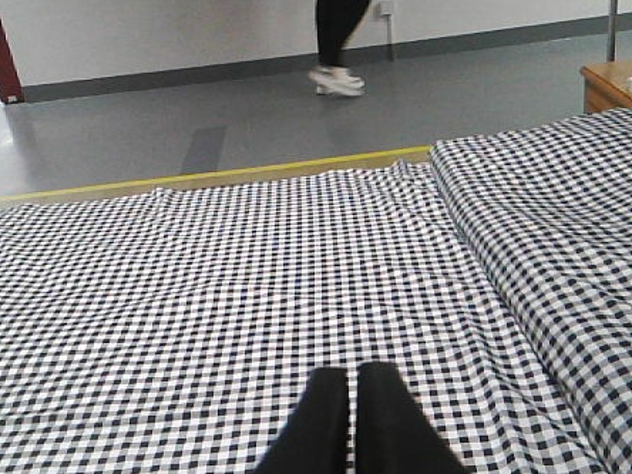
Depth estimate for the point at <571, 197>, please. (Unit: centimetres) I'd estimate 109.3 centimetres.
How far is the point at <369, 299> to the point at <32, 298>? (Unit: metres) Approximately 0.554 metres.
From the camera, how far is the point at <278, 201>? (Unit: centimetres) Around 139.8 centimetres.
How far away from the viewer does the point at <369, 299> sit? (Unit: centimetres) Its depth is about 101.1 centimetres.
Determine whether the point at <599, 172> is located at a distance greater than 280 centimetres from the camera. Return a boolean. False
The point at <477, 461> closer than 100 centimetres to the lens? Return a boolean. True
